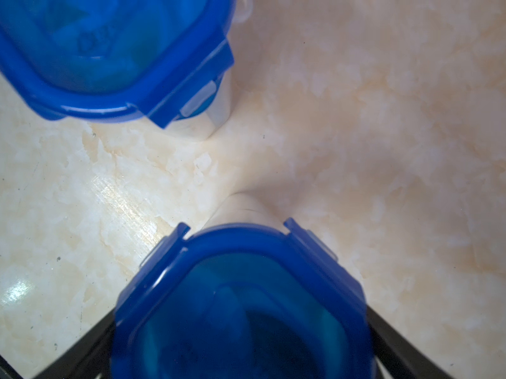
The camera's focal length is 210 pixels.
Projected onto the approach axis, the distance from the fingertips to the blue lid seen at (103, 61) comes to 1.2 centimeters.
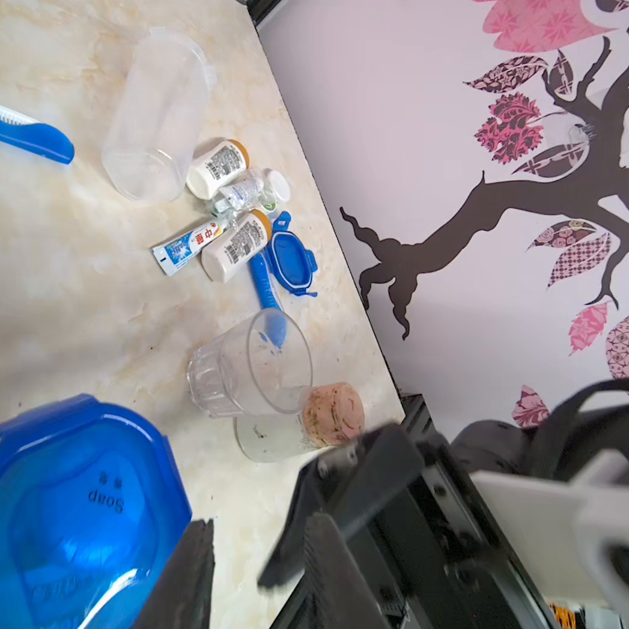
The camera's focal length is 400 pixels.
Projected onto the approach axis, the distance from the fingertips to the toothpaste tube seen at (176, 252) comes to 32.2 centimeters.
